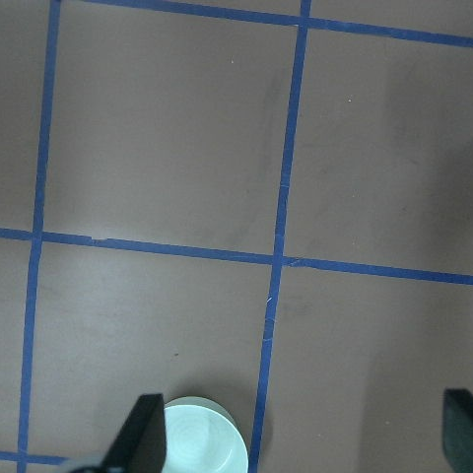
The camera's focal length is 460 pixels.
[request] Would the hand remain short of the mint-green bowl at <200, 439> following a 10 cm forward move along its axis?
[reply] Yes
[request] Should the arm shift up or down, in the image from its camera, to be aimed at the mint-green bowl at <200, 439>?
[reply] Down
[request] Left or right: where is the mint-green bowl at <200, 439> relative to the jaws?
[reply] Left
